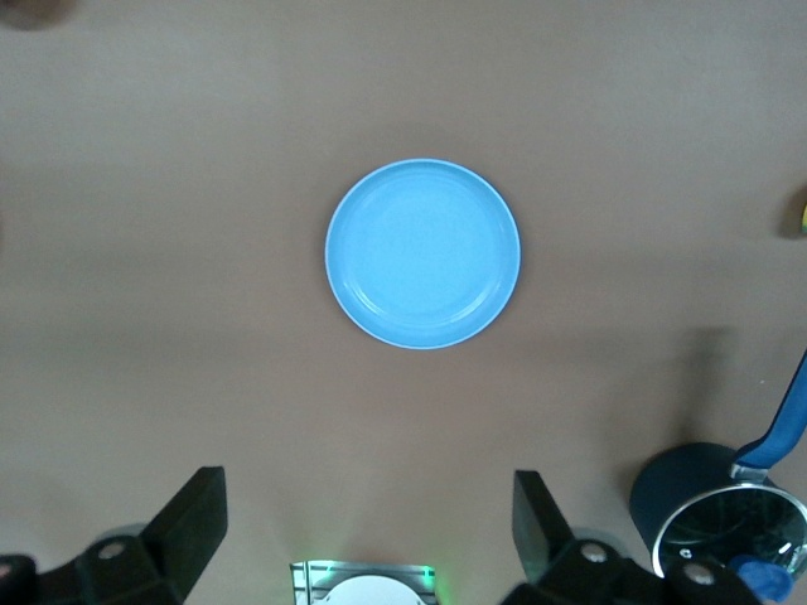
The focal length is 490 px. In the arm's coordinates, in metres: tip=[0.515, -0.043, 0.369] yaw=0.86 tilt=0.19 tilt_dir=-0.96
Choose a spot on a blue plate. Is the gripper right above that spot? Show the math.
Blue plate: pixel (424, 251)
Spot straight below the gripper: (408, 258)
Gap right in the image ≈ 0.016 m
Gap up in the image ≈ 0.007 m
Image right, in the arm's axes = (cos(yaw), sin(yaw)) = (cos(0.86), sin(0.86)) = (0.652, 0.758)
Image up, in the arm's axes = (-sin(yaw), cos(yaw)) = (-0.758, 0.652)
Move = gap right * image right + gap up * image up = 0.016 * (0.652, 0.758) + 0.007 * (-0.758, 0.652) = (0.005, 0.017) m
Goal = tip + move = (0.515, -0.043) + (0.005, 0.017) = (0.520, -0.026) m
Length of the move = sqrt(0.005^2 + 0.017^2) = 0.018 m
Lined up (within 0.02 m)? 0.018 < 0.02, so yes
